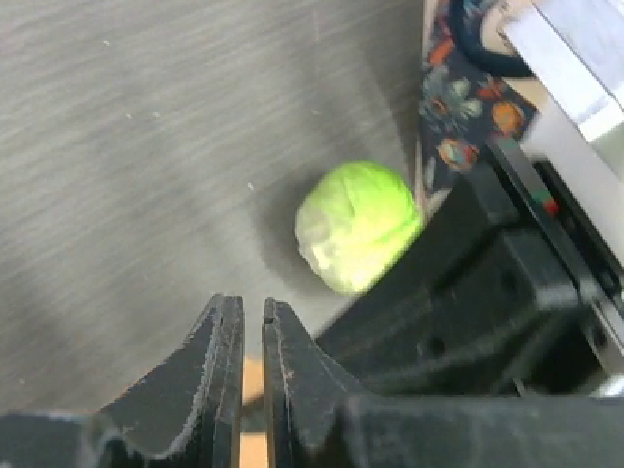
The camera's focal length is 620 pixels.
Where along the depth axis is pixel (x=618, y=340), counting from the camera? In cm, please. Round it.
17 centimeters.
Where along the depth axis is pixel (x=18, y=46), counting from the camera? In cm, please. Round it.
41 centimeters.
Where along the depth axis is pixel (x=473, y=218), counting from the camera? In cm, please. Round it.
18 centimeters.
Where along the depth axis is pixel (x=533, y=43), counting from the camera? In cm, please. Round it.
15 centimeters.
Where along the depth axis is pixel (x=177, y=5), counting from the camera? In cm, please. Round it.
48 centimeters.
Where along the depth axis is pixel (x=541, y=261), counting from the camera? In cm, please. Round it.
17 centimeters.
